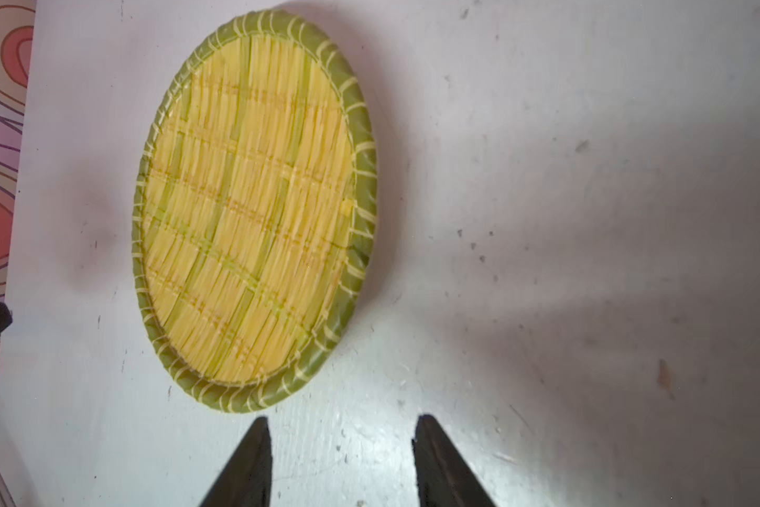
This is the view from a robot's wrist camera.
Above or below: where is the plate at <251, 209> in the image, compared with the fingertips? Above
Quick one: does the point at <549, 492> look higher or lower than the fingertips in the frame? Lower
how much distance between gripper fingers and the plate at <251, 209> Roughly 0.124 m
